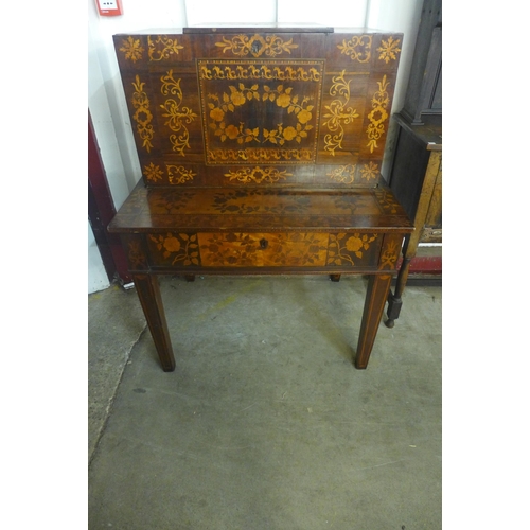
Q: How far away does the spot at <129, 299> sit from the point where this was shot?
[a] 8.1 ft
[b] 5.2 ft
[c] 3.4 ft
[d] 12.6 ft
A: [a]
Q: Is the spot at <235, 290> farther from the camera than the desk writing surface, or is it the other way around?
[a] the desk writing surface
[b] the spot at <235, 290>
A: [b]
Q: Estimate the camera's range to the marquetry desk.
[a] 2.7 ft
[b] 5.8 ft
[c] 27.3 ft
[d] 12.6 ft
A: [b]
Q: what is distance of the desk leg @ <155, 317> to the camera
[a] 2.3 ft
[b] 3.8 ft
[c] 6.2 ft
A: [c]
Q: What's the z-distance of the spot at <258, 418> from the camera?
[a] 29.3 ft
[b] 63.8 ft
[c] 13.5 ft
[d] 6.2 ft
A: [d]
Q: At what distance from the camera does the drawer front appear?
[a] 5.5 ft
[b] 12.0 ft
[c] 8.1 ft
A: [a]
